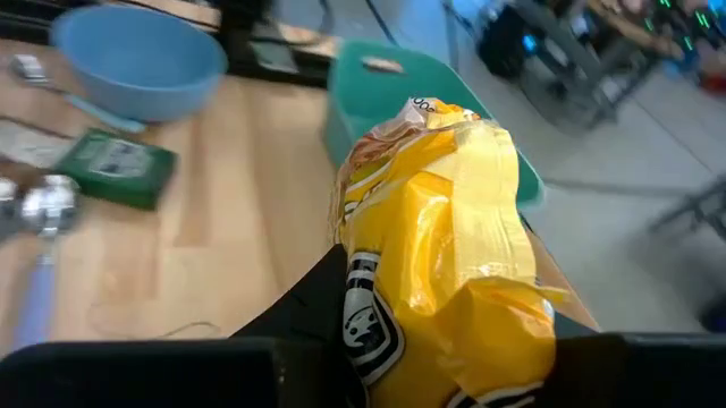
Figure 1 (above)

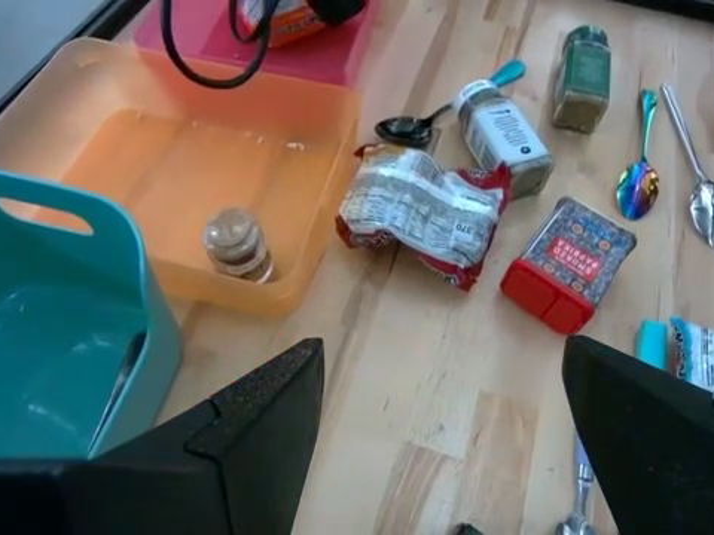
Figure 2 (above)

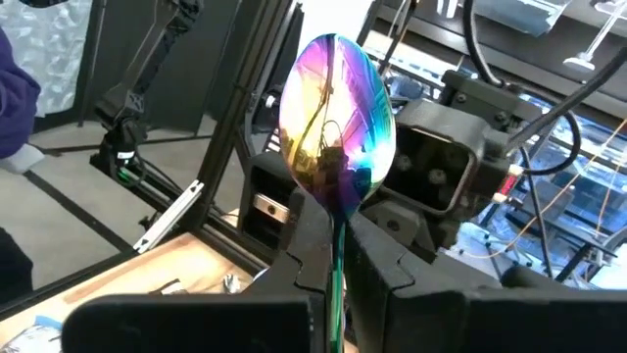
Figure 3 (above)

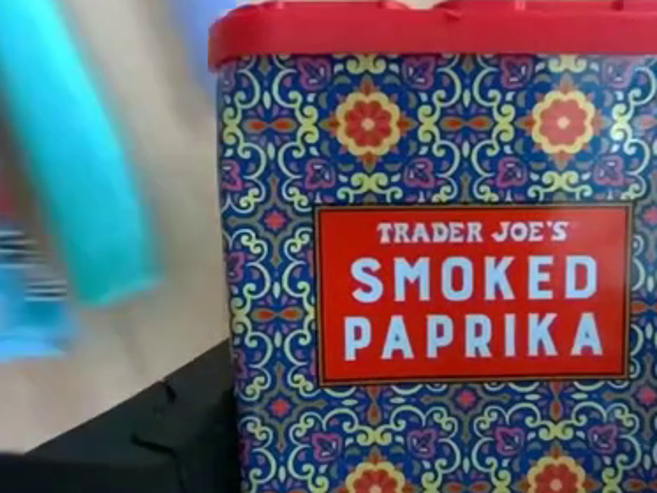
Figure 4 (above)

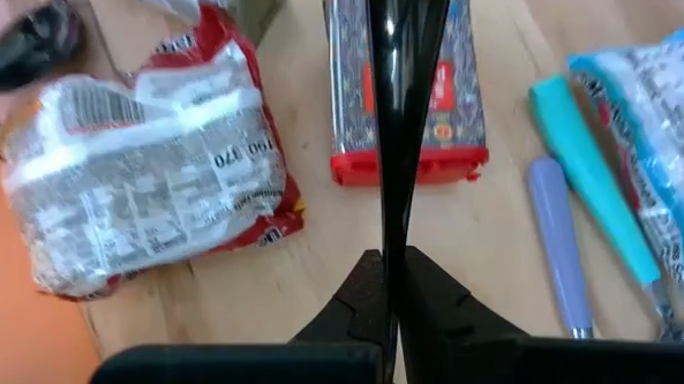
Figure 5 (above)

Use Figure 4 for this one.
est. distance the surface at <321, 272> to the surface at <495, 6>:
0.03 m
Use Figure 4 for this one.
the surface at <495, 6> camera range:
0.06 m
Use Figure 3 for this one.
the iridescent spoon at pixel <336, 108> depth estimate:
0.09 m
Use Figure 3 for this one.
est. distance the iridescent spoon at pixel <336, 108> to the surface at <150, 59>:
0.67 m
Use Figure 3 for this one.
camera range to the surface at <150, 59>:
0.63 m
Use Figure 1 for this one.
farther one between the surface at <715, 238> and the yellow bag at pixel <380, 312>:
The surface at <715, 238>
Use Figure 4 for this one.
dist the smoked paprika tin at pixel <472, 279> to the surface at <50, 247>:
0.10 m
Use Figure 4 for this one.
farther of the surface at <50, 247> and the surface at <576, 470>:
The surface at <50, 247>
